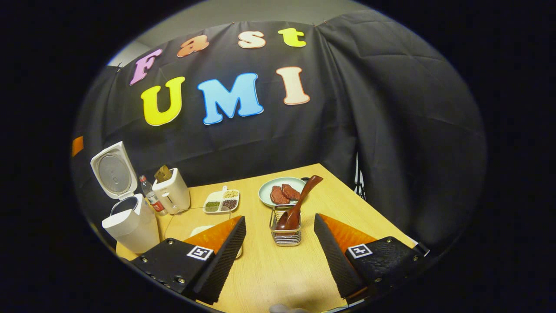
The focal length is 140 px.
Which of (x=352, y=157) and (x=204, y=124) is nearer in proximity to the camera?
(x=204, y=124)

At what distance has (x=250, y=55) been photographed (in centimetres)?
61.1

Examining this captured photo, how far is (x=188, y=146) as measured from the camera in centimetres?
67.6

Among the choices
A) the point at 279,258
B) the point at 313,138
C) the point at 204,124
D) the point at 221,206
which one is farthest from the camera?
the point at 313,138

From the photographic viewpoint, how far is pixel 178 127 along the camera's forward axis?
624 mm

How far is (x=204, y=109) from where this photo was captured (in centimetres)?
64.9

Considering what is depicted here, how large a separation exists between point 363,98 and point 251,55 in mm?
731

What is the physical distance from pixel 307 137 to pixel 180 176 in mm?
747

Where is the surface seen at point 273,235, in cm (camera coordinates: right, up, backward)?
(-1.2, -20.8, -29.3)

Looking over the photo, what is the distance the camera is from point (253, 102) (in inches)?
28.15

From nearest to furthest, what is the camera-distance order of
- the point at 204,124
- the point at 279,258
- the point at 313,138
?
the point at 279,258 < the point at 204,124 < the point at 313,138

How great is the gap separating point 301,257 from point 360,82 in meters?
0.974

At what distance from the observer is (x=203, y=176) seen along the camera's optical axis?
29.41 inches

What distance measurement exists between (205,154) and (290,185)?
51.4cm

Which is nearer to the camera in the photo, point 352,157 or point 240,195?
point 240,195

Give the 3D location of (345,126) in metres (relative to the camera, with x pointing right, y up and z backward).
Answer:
(0.421, 0.237, -0.799)

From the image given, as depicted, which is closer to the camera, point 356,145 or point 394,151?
point 394,151

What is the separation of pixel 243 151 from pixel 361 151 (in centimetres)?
69.5

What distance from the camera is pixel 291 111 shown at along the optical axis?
76.8 cm

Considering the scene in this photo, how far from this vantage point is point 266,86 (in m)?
0.698

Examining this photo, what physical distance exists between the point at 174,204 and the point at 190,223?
0.379 feet

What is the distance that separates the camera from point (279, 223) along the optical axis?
0.304 m

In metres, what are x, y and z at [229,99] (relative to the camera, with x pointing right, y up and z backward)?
(-0.275, 0.376, -0.673)
